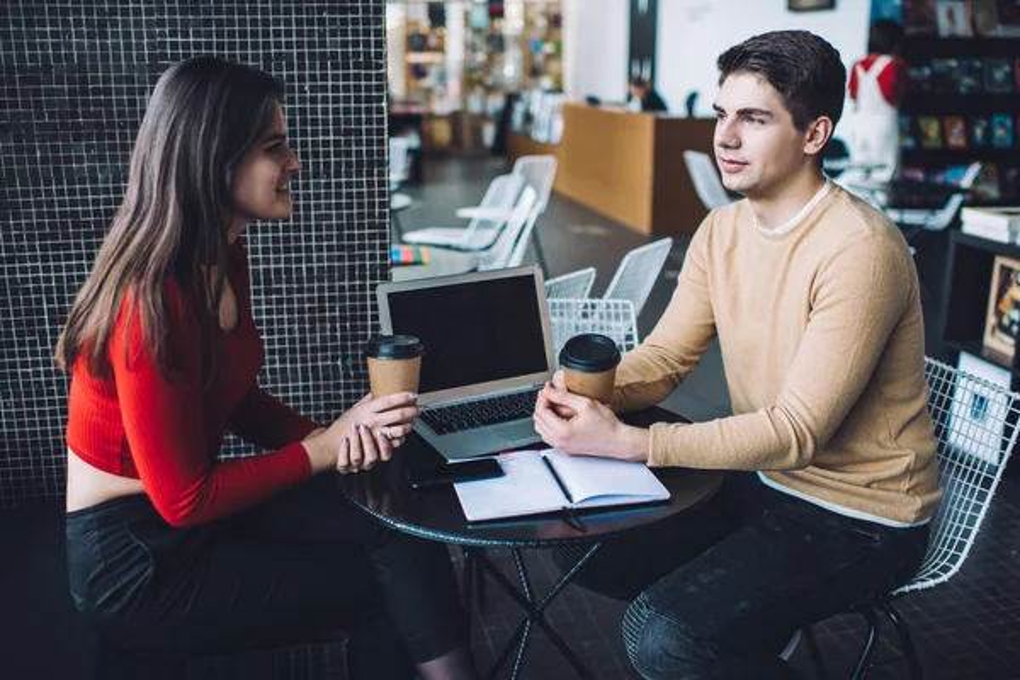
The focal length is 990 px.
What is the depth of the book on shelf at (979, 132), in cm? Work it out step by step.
Edges: (979, 115), (979, 148)
Physical size parallel to the image plane: about 27.2 cm
Size in the image = 148 - 115 = 33 px
Distance = focal length * physical size / size in the image = 990 * 27.2 / 33 = 816.0 cm
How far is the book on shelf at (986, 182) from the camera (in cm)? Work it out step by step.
Edges: (986, 162), (986, 201)
Physical size parallel to the image plane: about 33.5 cm
Size in the image = 201 - 162 = 39 px
Distance = focal length * physical size / size in the image = 990 * 33.5 / 39 = 850.4 cm
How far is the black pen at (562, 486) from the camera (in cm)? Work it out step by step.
Edges: (543, 455), (578, 531)
Physical size parallel to the image plane: about 12.8 cm
Size in the image = sqrt((578 - 543)^2 + (531 - 455)^2) = 84 px
Distance = focal length * physical size / size in the image = 990 * 12.8 / 84 = 150.9 cm
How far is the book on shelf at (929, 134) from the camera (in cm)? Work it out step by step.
Edges: (930, 115), (930, 149)
Physical size parallel to the image plane: about 28.1 cm
Size in the image = 149 - 115 = 34 px
Distance = focal length * physical size / size in the image = 990 * 28.1 / 34 = 818.2 cm
